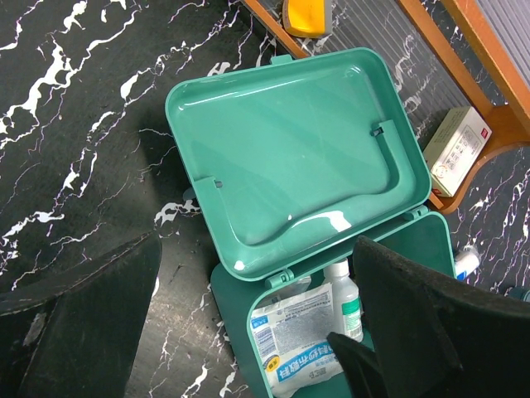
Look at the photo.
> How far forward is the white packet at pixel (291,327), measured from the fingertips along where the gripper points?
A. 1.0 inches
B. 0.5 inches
A
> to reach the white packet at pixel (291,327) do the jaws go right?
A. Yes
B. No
A
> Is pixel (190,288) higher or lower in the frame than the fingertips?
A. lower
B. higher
A
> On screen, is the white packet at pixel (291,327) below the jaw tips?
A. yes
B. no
A
